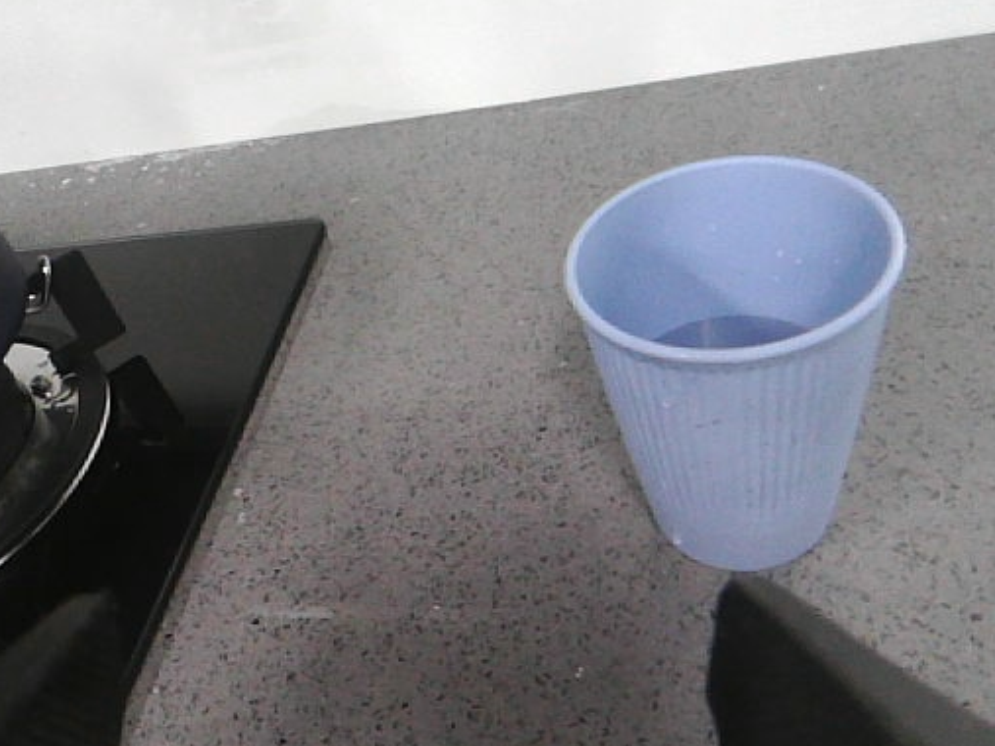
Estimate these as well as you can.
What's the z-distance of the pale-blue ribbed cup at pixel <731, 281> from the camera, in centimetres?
29.2
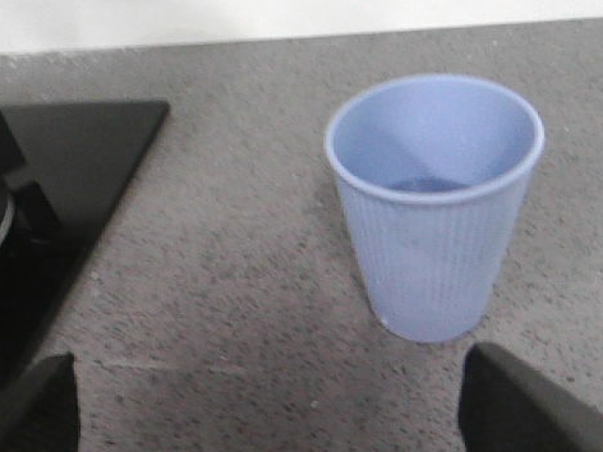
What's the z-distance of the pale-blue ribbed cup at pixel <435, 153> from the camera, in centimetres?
28.8
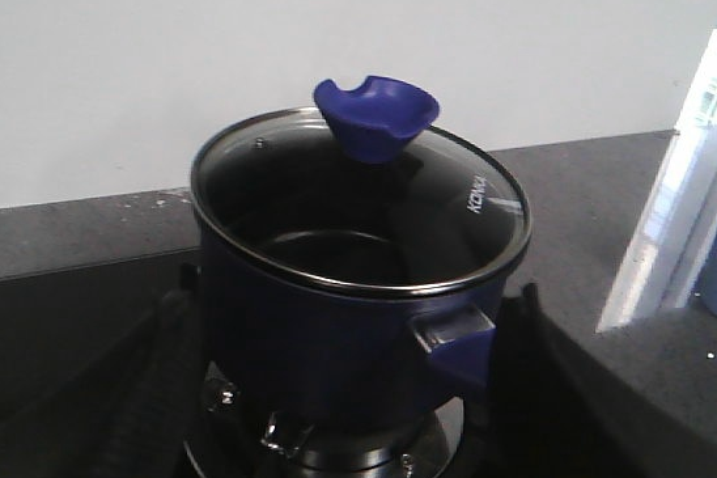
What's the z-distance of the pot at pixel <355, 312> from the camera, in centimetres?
25.8
